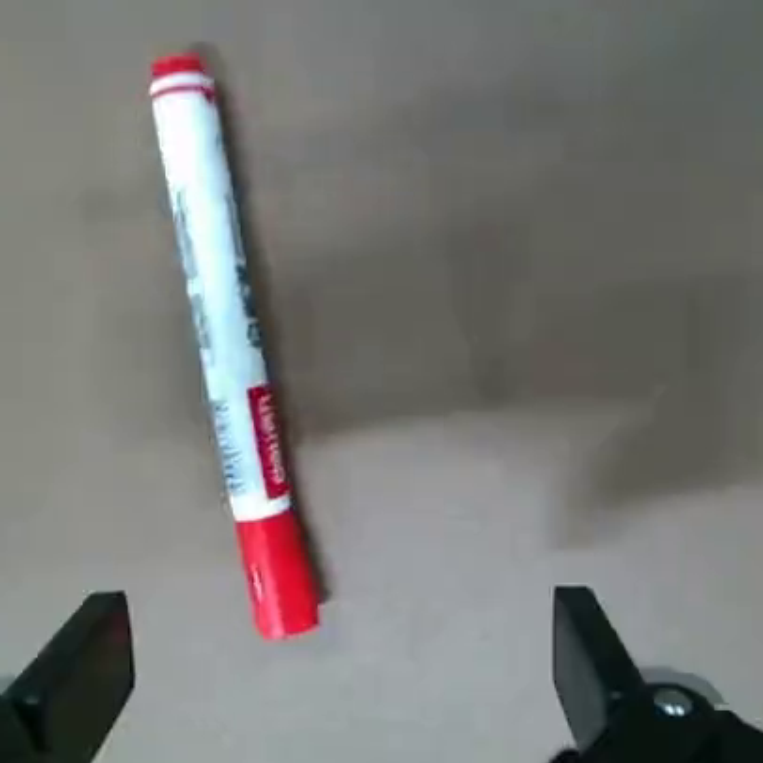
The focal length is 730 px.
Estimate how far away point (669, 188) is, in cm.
16.5
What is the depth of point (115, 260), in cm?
19.4
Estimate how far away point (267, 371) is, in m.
0.188
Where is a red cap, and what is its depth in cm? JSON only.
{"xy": [277, 564], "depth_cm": 17.9}
